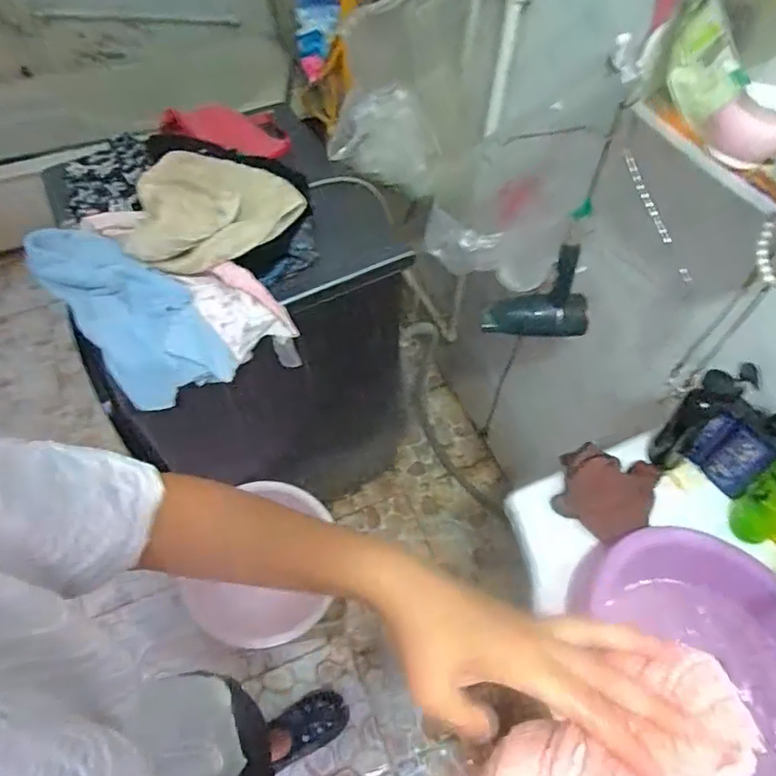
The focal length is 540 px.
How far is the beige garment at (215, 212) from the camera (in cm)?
90.9
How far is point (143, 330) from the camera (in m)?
0.808
